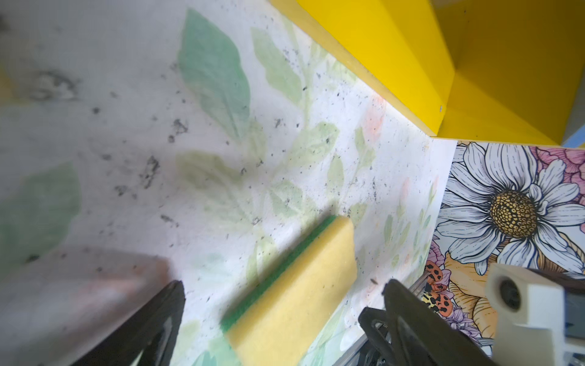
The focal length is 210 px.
Q1. Compute the distance along the gripper's forward axis from the finger tips to the sponge located at x=273, y=327.
A1. 0.5 inches

Q2. need to line up on the sponge located at x=273, y=327, how much each way
A2. 0.3 inches left; 1.8 inches down

